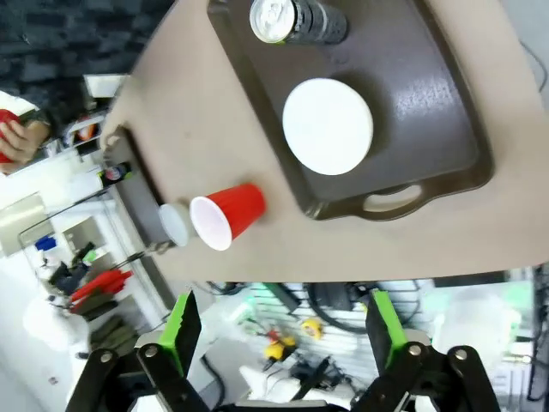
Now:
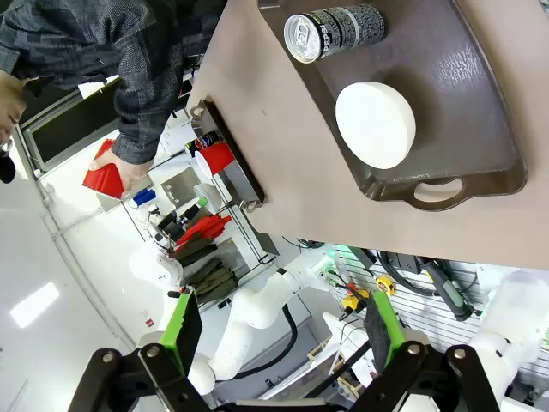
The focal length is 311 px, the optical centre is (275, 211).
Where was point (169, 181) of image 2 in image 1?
[70, 230]
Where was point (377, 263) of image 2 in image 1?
[303, 306]
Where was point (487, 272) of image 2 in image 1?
[431, 297]
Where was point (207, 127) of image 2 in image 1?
[120, 158]
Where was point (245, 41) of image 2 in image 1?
[180, 55]
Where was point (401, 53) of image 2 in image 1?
[360, 55]
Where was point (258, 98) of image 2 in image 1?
[184, 119]
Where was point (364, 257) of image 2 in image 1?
[288, 300]
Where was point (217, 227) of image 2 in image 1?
[117, 283]
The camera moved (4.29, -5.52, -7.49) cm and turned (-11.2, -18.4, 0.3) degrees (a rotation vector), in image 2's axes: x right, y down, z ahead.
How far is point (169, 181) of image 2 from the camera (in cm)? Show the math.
In image 1: (70, 230)
Lens distortion: too large to triangulate
Estimated depth ≈ 367.0 cm
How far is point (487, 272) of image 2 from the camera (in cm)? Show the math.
In image 1: (431, 297)
Lens distortion: too large to triangulate
Estimated depth ≈ 53.8 cm
